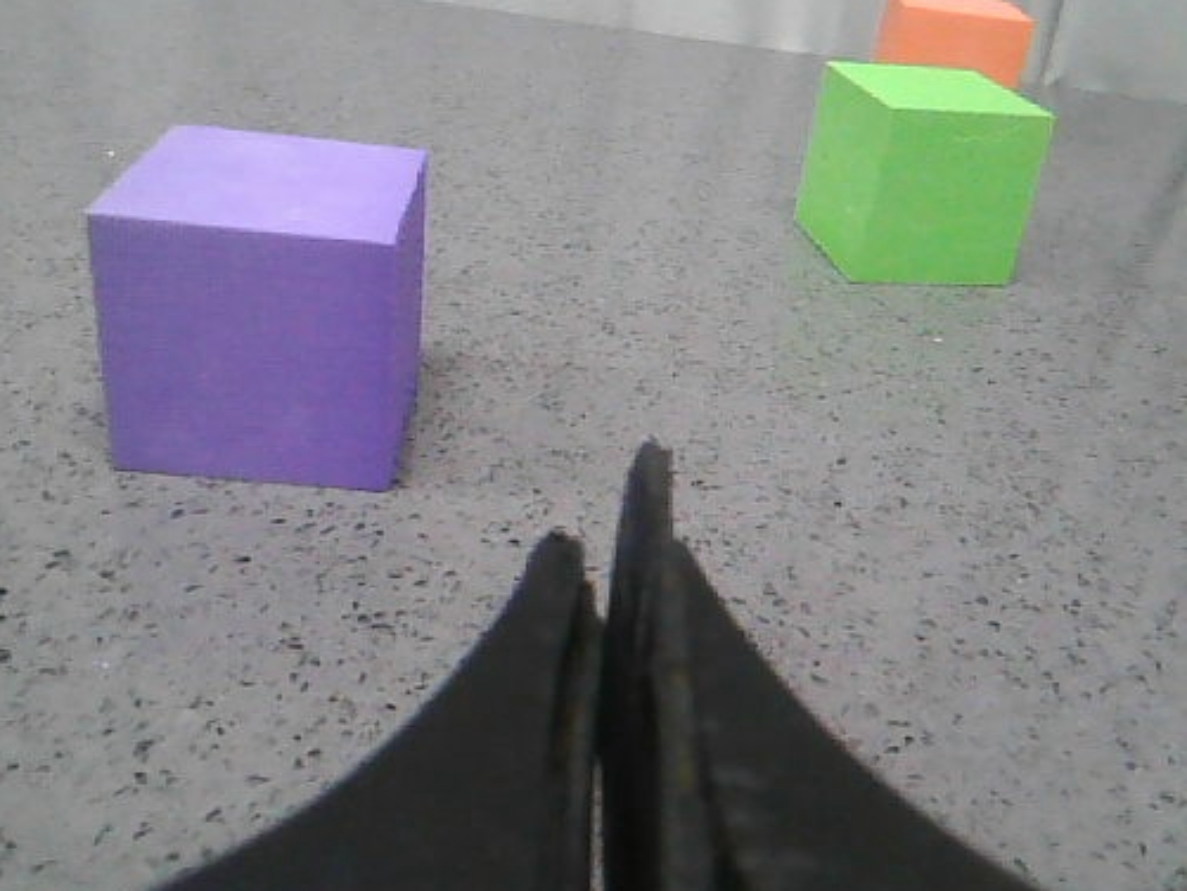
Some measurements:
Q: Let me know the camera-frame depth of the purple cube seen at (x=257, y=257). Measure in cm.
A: approximately 23.2 centimeters
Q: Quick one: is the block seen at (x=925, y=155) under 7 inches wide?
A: yes
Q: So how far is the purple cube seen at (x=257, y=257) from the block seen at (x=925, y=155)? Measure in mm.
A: approximately 233 millimeters
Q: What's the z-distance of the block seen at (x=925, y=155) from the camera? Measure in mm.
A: approximately 383 millimeters
